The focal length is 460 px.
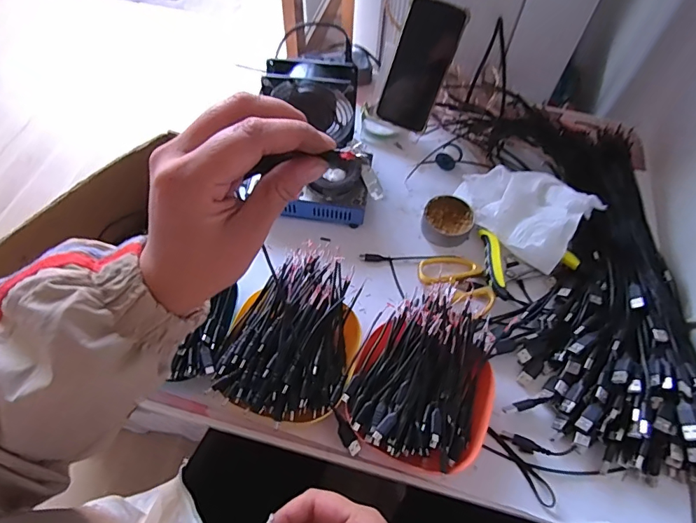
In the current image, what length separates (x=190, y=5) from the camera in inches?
65.89

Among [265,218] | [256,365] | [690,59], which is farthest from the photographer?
[690,59]

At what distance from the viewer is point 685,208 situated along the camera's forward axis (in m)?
0.57

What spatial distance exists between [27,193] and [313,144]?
1.35 m

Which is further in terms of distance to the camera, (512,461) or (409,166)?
(409,166)

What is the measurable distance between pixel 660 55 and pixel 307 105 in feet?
1.85

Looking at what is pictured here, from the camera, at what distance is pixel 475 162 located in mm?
627

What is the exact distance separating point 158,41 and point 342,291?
59.68 inches

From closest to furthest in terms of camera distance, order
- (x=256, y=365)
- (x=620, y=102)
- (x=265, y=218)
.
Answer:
(x=265, y=218), (x=256, y=365), (x=620, y=102)

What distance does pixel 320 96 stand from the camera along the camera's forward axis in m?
0.60

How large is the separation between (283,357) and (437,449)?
0.545 feet

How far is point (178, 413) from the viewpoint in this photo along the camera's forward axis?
458mm

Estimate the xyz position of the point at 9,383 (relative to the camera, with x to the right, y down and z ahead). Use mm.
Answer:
(-178, 64, 241)

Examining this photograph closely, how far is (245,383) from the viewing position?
43.6 centimetres

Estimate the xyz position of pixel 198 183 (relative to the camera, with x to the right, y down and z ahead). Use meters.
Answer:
(-0.069, -0.036, 0.213)

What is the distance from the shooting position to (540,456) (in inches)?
17.76

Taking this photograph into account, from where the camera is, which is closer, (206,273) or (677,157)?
(206,273)

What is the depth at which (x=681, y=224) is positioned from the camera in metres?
0.57

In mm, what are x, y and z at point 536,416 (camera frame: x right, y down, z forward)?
(195, 160, 474)

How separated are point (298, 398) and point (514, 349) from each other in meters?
0.24

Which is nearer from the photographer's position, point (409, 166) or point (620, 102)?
point (409, 166)

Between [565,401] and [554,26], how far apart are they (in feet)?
1.74

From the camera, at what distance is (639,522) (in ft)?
1.40
